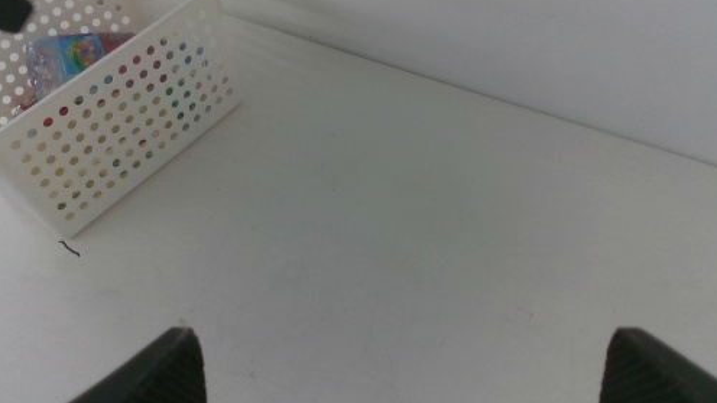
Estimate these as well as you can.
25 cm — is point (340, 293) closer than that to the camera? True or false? false
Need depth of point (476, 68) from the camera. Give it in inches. Looks like 25.6 in.
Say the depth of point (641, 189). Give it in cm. That's 57.3 cm.
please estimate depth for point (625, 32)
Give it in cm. Estimated at 52.8 cm.
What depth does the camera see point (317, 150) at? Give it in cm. Around 64.4 cm.
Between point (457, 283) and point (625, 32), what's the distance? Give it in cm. The distance is about 24.5 cm.
